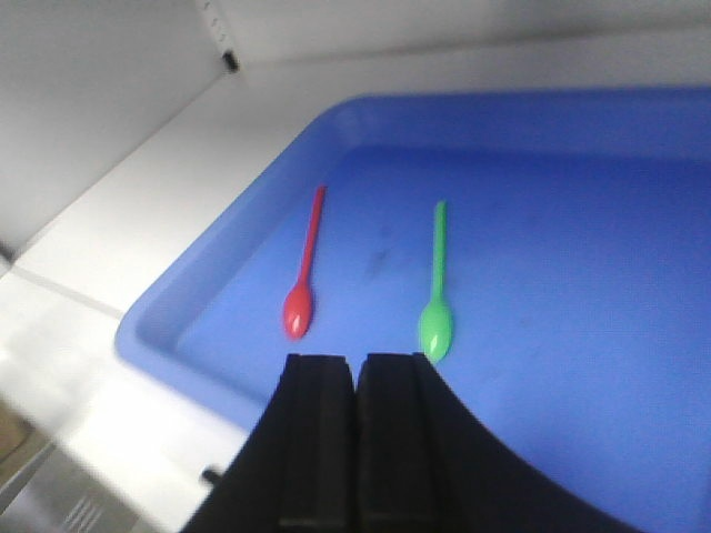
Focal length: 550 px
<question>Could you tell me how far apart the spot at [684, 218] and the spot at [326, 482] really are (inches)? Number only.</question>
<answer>10.4</answer>
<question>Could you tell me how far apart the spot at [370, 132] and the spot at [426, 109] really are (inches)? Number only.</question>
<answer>2.2</answer>
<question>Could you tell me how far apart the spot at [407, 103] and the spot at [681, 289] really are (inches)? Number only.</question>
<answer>8.9</answer>
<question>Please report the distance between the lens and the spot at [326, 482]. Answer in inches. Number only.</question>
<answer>3.0</answer>
